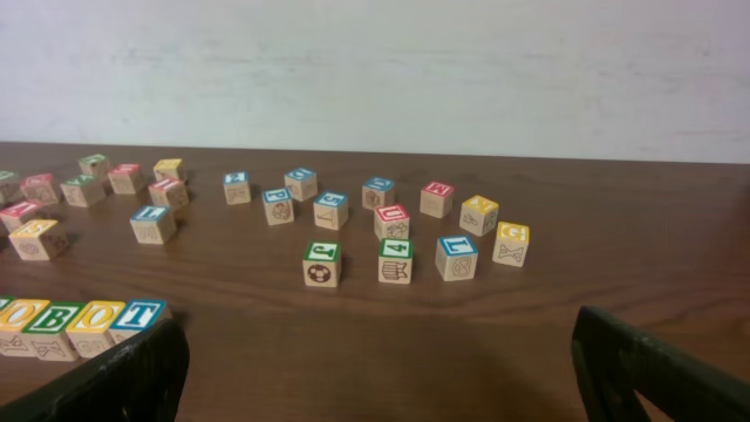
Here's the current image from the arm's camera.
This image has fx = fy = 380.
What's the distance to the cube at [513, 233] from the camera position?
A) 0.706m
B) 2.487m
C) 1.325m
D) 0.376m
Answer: D
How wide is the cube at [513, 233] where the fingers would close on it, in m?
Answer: 0.029m.
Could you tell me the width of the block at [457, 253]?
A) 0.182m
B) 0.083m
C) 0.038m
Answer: C
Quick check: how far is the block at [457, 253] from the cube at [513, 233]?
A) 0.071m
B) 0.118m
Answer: A
